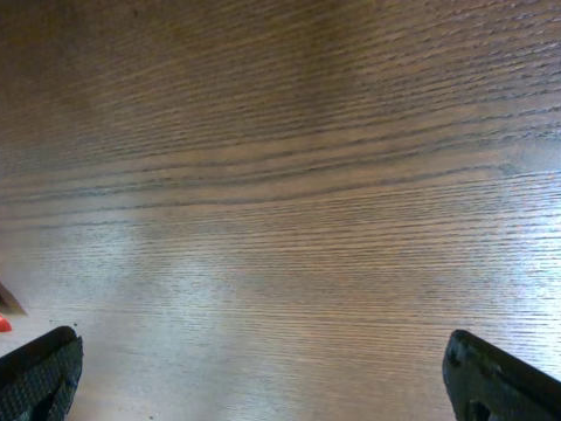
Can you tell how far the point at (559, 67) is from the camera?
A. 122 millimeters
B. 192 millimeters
A. 122 millimeters
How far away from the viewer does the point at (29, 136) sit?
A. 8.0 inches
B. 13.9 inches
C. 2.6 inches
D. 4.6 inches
A. 8.0 inches
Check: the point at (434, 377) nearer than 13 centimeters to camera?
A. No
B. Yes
A. No
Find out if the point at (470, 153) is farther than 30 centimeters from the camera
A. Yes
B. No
B. No
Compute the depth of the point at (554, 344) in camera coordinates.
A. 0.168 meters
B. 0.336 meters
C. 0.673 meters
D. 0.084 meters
A. 0.168 meters
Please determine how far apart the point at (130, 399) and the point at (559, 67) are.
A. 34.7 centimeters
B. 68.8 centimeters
A. 34.7 centimeters
